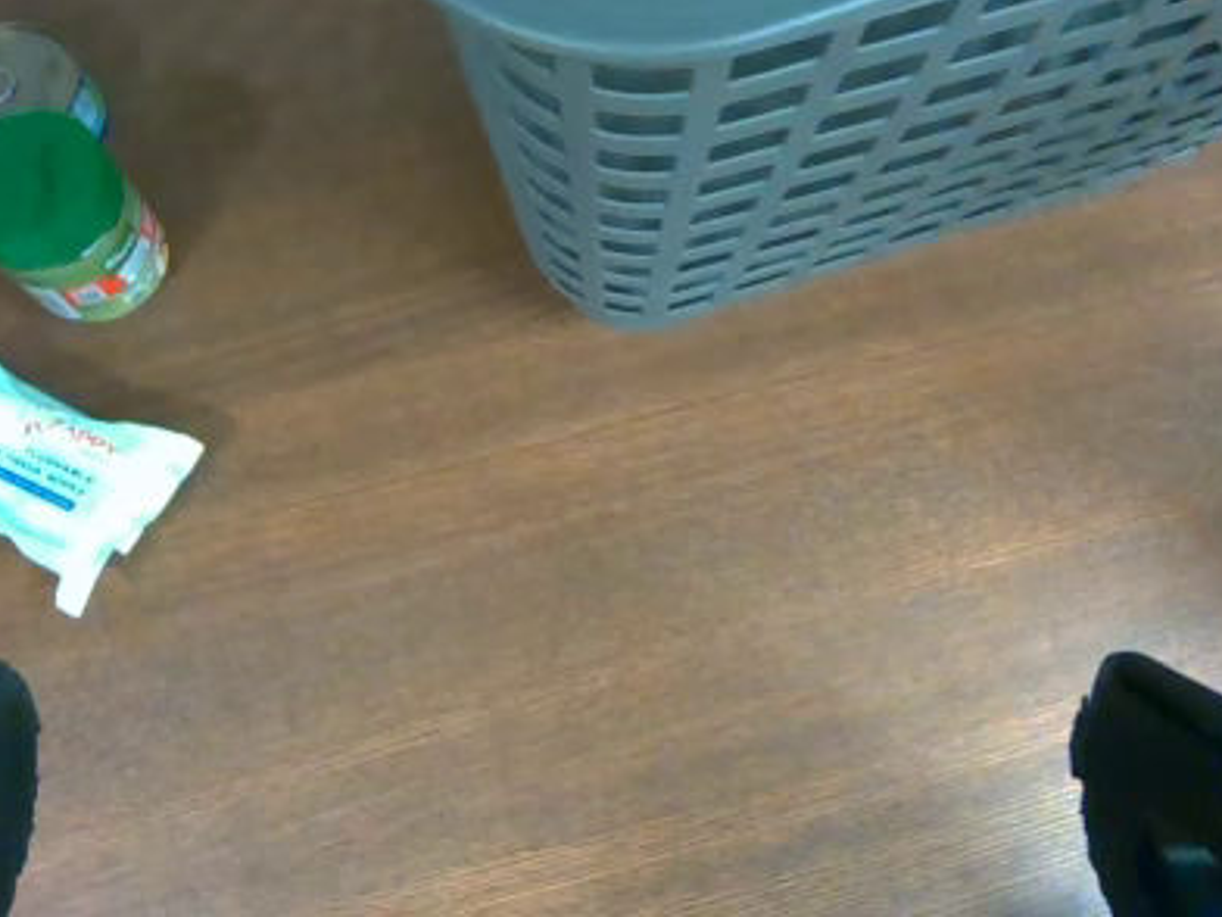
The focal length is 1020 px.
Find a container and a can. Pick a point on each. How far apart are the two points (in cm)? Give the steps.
Container: pixel (45, 204), depth ~ 41.5 cm
Can: pixel (10, 73), depth ~ 49.4 cm
Difference in the image plane ~ 9.7 cm
Depth difference = 49.4 - 41.5 = 7.9 cm
Total distance = sqrt(difference in the image plane**2 + depth difference**2) = sqrt(9.7**2 + 7.9**2) = 12.5 cm
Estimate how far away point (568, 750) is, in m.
0.414
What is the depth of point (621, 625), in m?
0.434
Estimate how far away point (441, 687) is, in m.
0.423
